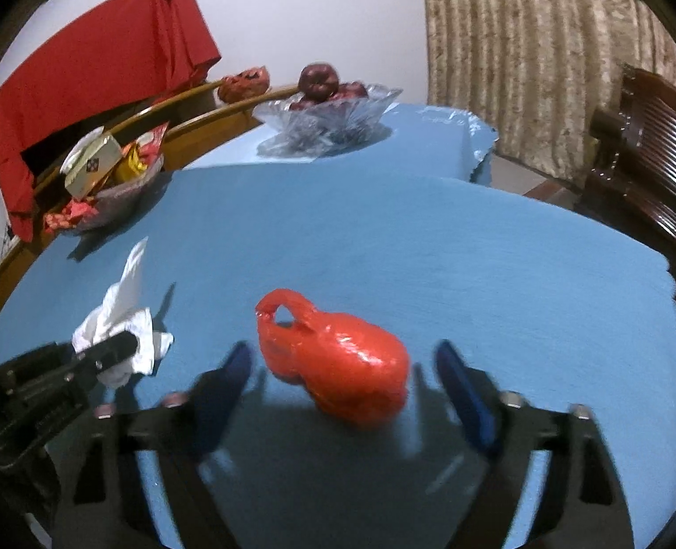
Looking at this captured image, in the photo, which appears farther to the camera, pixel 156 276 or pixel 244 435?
pixel 156 276

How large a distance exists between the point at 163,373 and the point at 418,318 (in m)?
0.179

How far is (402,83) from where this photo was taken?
166.5 centimetres

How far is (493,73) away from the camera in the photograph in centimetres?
125.6

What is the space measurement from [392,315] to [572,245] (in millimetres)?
178

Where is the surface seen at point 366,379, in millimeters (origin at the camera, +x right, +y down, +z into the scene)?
(11, 39, 96)

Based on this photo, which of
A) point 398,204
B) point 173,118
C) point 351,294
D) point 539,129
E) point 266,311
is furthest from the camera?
point 539,129

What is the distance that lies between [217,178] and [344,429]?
0.388m

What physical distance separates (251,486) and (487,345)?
0.152m

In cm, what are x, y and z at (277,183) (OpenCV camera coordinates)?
(-7.4, -11.2, 31.5)

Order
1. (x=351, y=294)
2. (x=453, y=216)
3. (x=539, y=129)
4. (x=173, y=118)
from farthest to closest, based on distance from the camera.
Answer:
1. (x=539, y=129)
2. (x=173, y=118)
3. (x=453, y=216)
4. (x=351, y=294)

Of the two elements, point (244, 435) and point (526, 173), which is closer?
point (244, 435)

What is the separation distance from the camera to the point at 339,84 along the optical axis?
0.393m

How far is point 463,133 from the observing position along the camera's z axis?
451 millimetres

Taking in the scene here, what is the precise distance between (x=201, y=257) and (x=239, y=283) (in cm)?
6.8

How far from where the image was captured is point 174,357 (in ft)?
0.535

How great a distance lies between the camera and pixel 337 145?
0.411 meters

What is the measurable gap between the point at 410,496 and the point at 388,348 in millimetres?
75

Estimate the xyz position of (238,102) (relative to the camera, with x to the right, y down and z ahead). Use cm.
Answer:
(-42.4, -72.7, 92.4)

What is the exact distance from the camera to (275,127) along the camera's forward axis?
0.409 metres

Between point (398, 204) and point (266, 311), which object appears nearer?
point (266, 311)

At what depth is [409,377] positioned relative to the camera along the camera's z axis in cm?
13.5

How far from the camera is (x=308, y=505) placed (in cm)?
9.3
